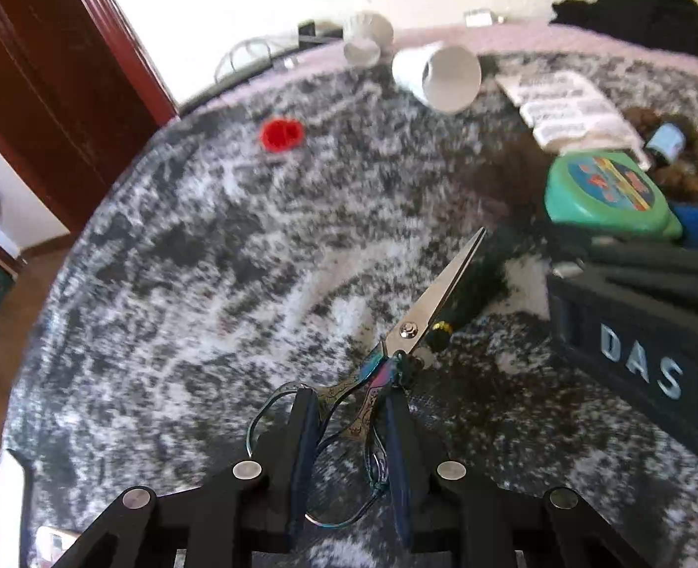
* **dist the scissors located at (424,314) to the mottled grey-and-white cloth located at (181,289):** 17.9 centimetres
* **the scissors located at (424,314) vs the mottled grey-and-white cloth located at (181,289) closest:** The scissors
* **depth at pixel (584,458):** 10.0 centimetres
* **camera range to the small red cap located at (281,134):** 25.4 centimetres
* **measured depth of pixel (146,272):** 25.4 centimetres
